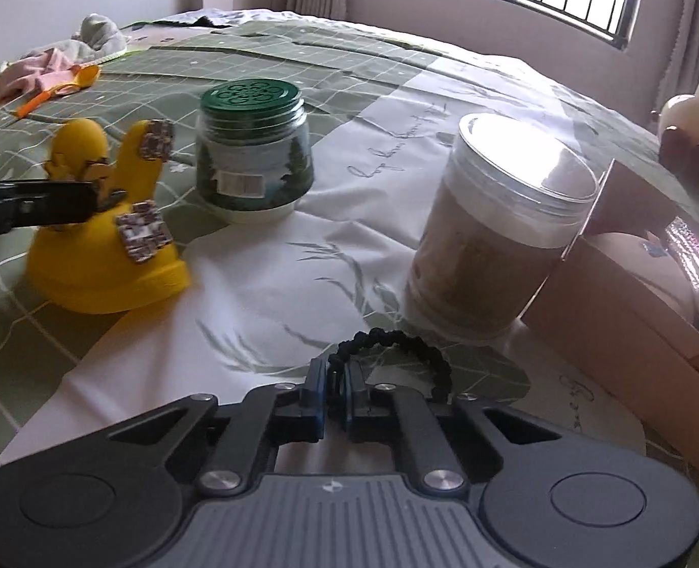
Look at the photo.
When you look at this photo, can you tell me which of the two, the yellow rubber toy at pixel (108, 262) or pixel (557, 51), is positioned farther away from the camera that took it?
pixel (557, 51)
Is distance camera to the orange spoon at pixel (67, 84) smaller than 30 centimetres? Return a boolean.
false
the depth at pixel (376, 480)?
6 centimetres
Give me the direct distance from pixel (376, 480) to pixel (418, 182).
27 centimetres
